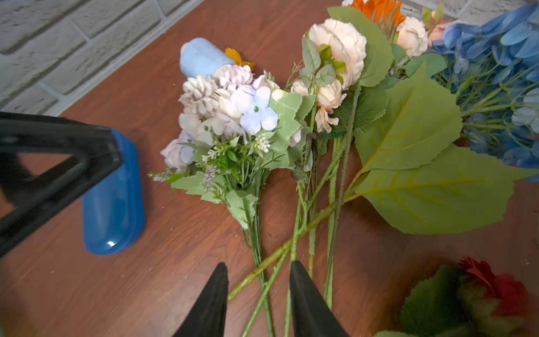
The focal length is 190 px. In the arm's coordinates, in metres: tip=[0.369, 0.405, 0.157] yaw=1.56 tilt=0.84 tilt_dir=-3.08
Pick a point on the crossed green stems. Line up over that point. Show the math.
Crossed green stems: pixel (271, 280)
Where the gripper would land: (266, 254)
Gap right in the image ≈ 0.004 m
Gap up in the image ≈ -0.025 m
Image right, in the arm's axes = (cos(yaw), sin(yaw)) = (cos(1.56), sin(1.56)) = (0.011, 1.000)
Image up, in the arm's axes = (-sin(yaw), cos(yaw)) = (-1.000, 0.011)
Move = gap right × image right + gap up × image up = 0.004 × (0.011, 1.000) + (-0.025) × (-1.000, 0.011) = (0.025, 0.004) m
Target = tip + move = (0.369, 0.405) + (0.025, 0.004) = (0.394, 0.409) m
Distance to move = √(0.025² + 0.004²) = 0.025 m
Lined up before the move (within 0.02 m)? 0.025 ≥ 0.02, so no
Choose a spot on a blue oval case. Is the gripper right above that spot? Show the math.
Blue oval case: pixel (113, 198)
Where the gripper would land: (266, 254)
Gap right in the image ≈ -0.183 m
Gap up in the image ≈ 0.061 m
Image right, in the arm's axes = (cos(yaw), sin(yaw)) = (cos(1.56), sin(1.56)) = (0.011, 1.000)
Image up, in the arm's axes = (-sin(yaw), cos(yaw)) = (-1.000, 0.011)
Move = gap right × image right + gap up × image up = -0.183 × (0.011, 1.000) + 0.061 × (-1.000, 0.011) = (-0.063, -0.182) m
Target = tip + move = (0.369, 0.405) + (-0.063, -0.182) = (0.306, 0.223) m
Distance to move = √((-0.063)² + (-0.182)²) = 0.193 m
Lined up (within 0.02 m)? 0.193 ≥ 0.02, so no
